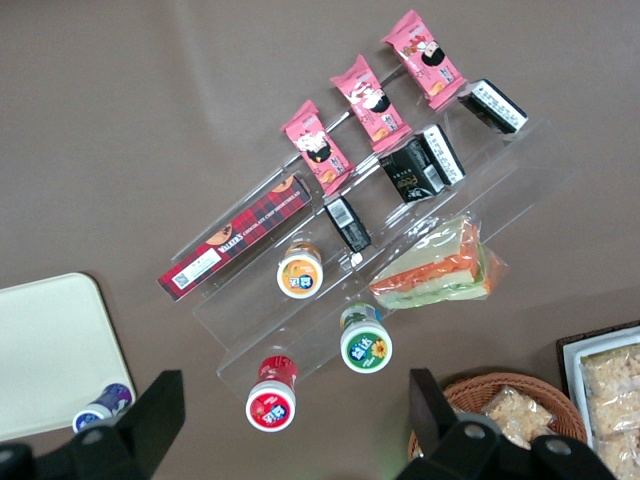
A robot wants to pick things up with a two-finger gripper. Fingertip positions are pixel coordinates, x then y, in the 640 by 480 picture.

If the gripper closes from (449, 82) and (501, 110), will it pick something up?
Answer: No

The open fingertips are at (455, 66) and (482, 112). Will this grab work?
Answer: No

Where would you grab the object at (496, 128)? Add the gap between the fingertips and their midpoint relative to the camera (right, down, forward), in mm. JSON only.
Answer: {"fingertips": [[473, 130], [507, 89]], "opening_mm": 64, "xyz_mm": [208, -163, 480]}

